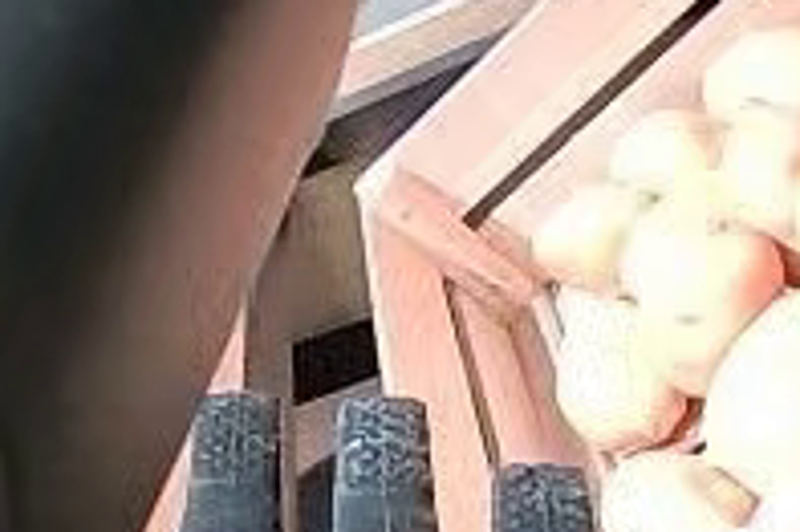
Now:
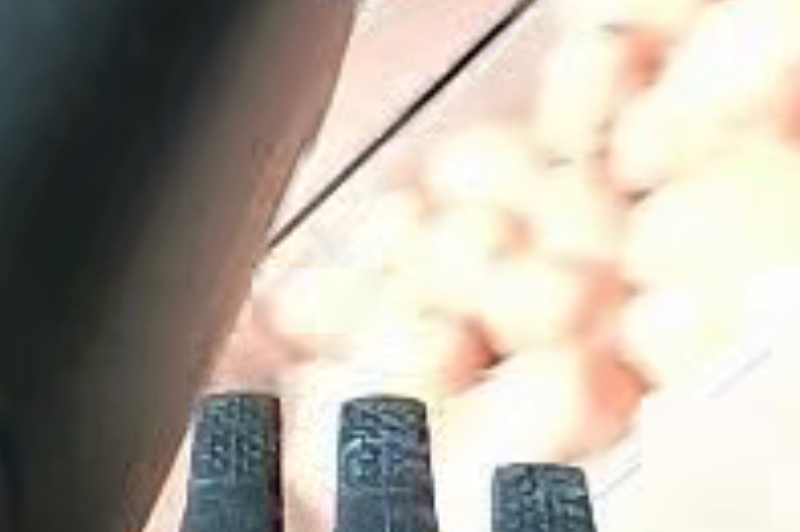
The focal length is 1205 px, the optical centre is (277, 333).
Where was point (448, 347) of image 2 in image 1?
[741, 269]
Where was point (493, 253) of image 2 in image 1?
[791, 167]
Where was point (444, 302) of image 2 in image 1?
[735, 221]
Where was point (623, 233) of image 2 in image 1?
out of view
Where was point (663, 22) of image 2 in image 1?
out of view
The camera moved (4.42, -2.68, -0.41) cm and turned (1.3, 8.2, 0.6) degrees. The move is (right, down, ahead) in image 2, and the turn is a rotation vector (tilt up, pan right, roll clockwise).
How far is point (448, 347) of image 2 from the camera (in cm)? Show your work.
Same point in image 1: (741, 269)
Lens distortion: small
With the camera's turn undone = (741, 269) rotated by (-1.3, -8.2, -0.6) degrees = (551, 295)
Parallax in x = 551 − 448 = 103 px
Pixels from centre = 551 − 277 = 274 px
Depth = (focal length × move right − pixels from centre × move ahead) / parallax = (1205 × 4.42 − 274 × (-0.41)) / 103 = (5326.1 − (-112.34)) / 103 = 5438.44 / 103 = 52.8 cm
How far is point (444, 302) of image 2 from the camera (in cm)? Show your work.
Same point in image 1: (735, 221)
Lens distortion: small
With the camera's turn undone = (735, 221) rotated by (-1.3, -8.2, -0.6) degrees = (545, 249)
Parallax in x = 545 − 444 = 101 px
Pixels from centre = 545 − 277 = 268 px
Depth = (focal length × move right − pixels from centre × move ahead) / parallax = (1205 × 4.42 − 268 × (-0.41)) / 101 = (5326.1 − (-109.88)) / 101 = 5435.98 / 101 = 53.8 cm
